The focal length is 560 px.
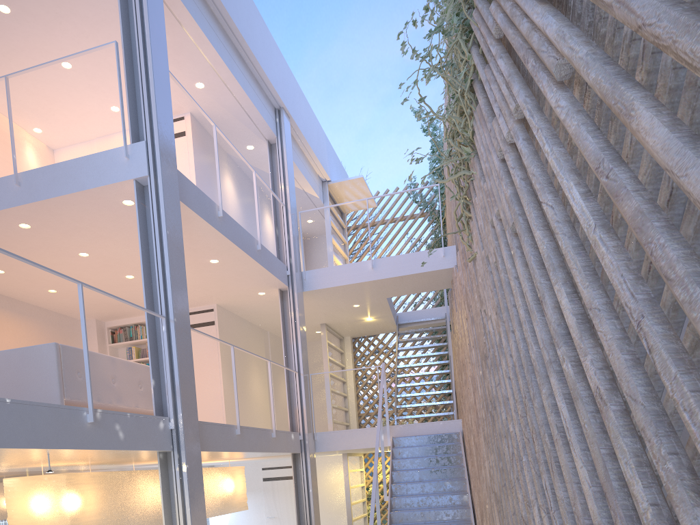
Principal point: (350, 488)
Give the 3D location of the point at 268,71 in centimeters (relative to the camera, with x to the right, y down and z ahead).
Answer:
(-60, -304, 410)

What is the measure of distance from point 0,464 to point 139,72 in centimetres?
203

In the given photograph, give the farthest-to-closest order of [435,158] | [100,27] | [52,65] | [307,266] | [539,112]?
1. [307,266]
2. [435,158]
3. [52,65]
4. [100,27]
5. [539,112]

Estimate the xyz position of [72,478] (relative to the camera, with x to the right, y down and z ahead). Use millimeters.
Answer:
(-1580, -56, 3205)

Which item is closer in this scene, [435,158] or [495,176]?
[495,176]

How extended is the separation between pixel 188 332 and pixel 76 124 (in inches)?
101

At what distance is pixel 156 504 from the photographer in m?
3.97

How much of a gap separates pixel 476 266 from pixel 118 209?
199 centimetres

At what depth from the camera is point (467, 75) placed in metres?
2.15

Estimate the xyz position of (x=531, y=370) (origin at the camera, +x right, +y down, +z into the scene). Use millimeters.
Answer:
(421, -275, 1305)

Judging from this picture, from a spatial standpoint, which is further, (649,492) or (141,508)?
(141,508)

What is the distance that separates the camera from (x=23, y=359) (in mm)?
2565

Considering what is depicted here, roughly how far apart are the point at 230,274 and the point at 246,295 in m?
0.52

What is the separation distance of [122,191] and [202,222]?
50cm

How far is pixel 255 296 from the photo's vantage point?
4.68 m

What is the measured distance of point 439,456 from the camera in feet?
13.5

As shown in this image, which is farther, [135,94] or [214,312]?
[214,312]

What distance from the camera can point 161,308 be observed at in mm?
2748

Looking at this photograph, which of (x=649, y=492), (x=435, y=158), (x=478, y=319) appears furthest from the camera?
(x=435, y=158)

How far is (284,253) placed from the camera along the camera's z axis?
180 inches

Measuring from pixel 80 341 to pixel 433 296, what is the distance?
11.9 feet

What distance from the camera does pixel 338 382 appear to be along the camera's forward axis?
616 cm

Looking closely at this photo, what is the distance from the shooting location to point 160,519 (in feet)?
13.1
